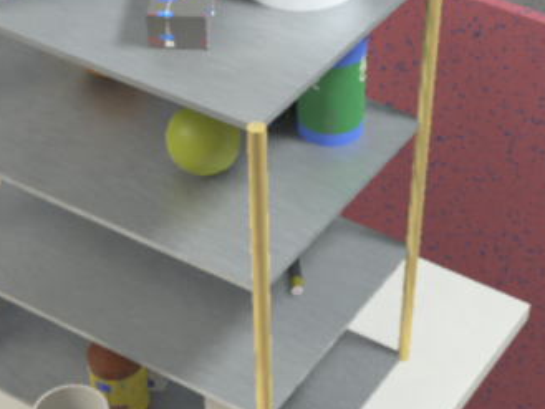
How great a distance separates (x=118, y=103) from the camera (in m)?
1.343

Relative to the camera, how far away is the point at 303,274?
1.400 m

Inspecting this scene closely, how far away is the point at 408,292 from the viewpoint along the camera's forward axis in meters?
1.471

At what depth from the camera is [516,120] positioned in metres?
1.845

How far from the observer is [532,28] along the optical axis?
1743 mm

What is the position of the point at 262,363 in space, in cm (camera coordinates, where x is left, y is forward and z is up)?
(0.9, 117.4, -14.9)

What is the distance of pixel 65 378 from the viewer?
1.525 m

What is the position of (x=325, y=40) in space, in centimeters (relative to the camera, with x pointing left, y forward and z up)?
(-4.7, 110.4, 14.2)

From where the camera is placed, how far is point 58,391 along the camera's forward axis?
137.3cm

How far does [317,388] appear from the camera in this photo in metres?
1.506

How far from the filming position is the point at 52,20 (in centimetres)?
113.0
